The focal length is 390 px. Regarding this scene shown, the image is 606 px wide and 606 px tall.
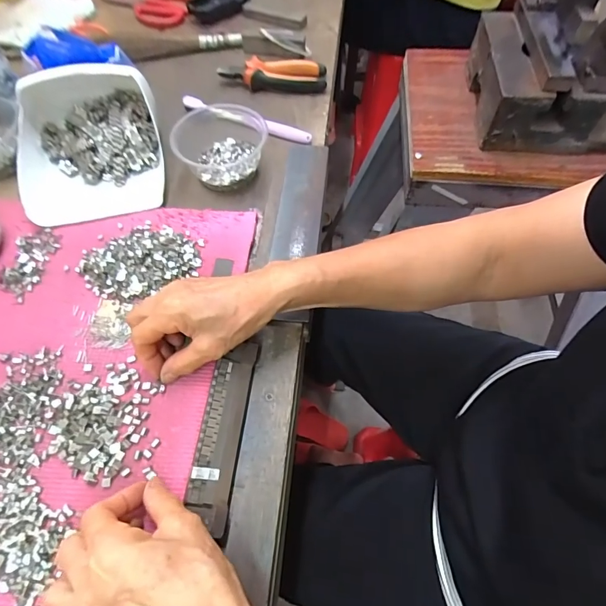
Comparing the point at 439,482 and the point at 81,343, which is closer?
the point at 81,343

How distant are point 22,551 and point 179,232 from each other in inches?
11.70

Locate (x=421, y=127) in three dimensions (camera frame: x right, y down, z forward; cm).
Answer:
(17.2, -25.5, 57.1)

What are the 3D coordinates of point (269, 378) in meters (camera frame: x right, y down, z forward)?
(-0.030, 0.068, 0.355)

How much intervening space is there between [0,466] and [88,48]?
51.6 centimetres

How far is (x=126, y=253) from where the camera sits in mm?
390

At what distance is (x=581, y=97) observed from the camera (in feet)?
1.545

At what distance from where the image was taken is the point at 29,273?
39.8cm

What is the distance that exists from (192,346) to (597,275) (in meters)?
0.313

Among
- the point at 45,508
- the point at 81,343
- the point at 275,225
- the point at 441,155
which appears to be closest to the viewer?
the point at 45,508

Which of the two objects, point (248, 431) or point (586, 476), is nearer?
point (586, 476)

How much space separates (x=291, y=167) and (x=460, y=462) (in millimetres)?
382

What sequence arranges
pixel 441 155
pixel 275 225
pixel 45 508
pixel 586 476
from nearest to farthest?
pixel 586 476 → pixel 45 508 → pixel 275 225 → pixel 441 155

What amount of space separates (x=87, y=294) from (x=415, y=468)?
45.1 centimetres

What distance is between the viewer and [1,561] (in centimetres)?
27.7

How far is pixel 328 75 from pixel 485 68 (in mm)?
218

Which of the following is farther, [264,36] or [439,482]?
[264,36]

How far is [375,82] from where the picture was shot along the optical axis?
126.6cm

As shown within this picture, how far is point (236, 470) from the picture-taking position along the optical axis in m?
0.316

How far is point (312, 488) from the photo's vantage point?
1.667 feet

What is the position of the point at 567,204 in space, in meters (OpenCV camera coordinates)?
(0.198, -0.073, 0.293)

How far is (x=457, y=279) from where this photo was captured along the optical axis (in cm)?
34.5

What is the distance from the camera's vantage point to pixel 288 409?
0.341 m
